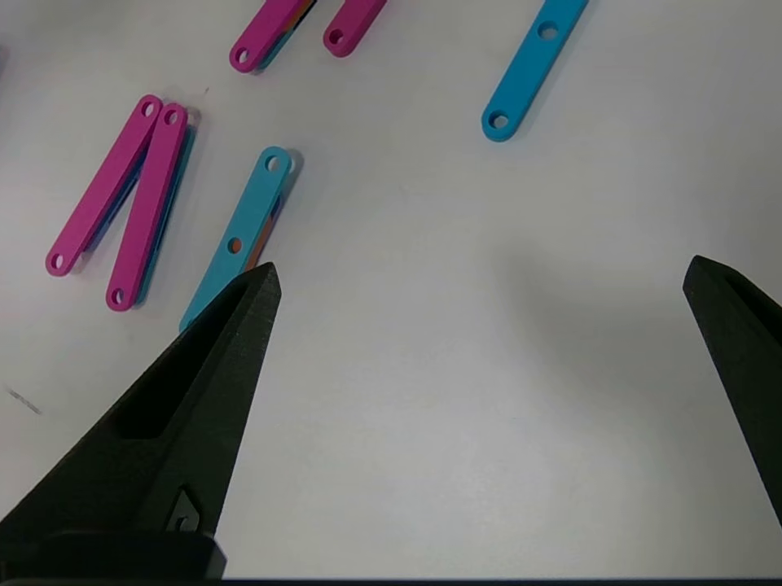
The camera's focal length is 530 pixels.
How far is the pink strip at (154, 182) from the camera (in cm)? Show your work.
Real size ≈ 12.8 cm
Opposite edges: (119, 310), (176, 104)
Size in pixels = √((176 − 119)² + (310 − 104)²) = 214 px
Distance from the camera = focal length × real size / size in pixels = 530 × 12.8 / 214 = 31.7 cm
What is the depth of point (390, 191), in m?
0.282
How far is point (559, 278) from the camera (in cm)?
25.1
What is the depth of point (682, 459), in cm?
22.5
